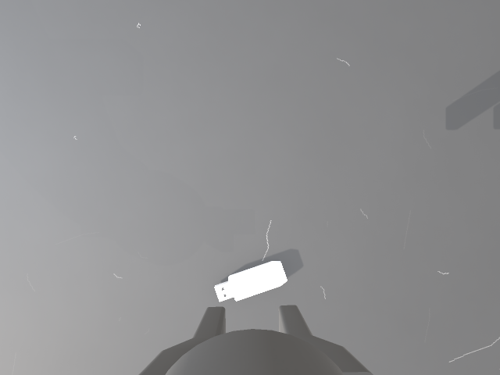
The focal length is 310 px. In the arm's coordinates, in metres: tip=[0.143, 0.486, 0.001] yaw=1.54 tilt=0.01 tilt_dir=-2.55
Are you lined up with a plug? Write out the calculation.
Plug: at (251, 281)
Going straight down, the gripper lands at: (252, 266)
Offset right in the picture ≈ 0.000 m
Offset up in the picture ≈ -0.009 m
Picture right, in the arm's axes = (cos(yaw), sin(yaw)) = (cos(1.54), sin(1.54)) = (0.031, 1.000)
Picture up, in the arm's axes = (-sin(yaw), cos(yaw)) = (-1.000, 0.031)
Move = offset right × picture right + offset up × picture up = 0.000 × (0.031, 1.000) + (-0.009) × (-1.000, 0.031) = (0.009, 0.000) m
New position = tip + move = (0.143, 0.486) + (0.009, 0.000) = (0.152, 0.486) m
Length of the move = √(0.009² + 0.000²) = 0.009 m
Lined up (within 0.02 m)? 0.009 < 0.02, so yes
